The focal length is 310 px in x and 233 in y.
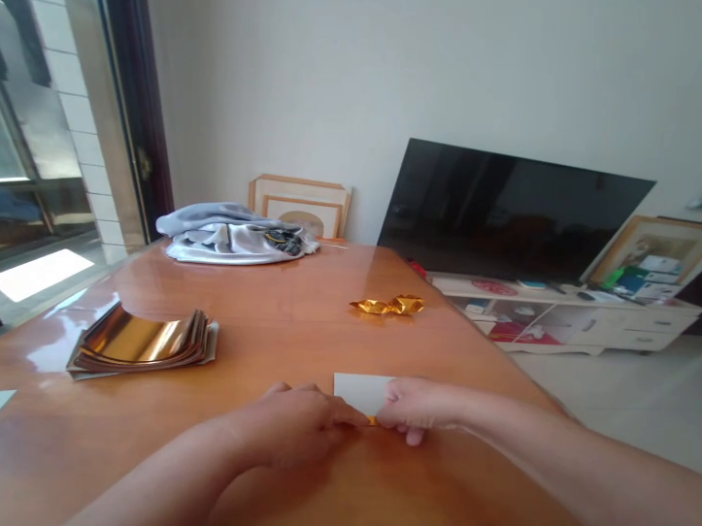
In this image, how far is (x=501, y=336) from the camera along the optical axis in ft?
6.151

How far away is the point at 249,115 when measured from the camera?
5.109 ft

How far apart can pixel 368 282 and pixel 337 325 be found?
29.0cm

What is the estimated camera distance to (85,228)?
8.885 ft

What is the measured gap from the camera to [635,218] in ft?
6.185

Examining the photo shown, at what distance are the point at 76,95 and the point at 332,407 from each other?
1.512m

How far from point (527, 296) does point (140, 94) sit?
2.015 m

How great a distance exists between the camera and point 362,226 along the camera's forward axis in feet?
5.334

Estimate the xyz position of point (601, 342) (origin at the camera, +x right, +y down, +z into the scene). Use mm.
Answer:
(1605, 681, 1953)

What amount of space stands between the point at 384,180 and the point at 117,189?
1.095m

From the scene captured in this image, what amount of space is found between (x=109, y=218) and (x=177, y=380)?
133.9 centimetres

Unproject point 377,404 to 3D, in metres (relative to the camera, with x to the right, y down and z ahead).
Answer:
(0.034, 0.239, 0.361)

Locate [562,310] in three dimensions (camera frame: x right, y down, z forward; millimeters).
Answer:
(1228, 374, 1802)

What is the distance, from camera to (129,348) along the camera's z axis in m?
0.353

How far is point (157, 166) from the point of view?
127.5 centimetres

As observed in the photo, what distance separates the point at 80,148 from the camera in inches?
48.15

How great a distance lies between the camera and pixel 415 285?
84.3 cm
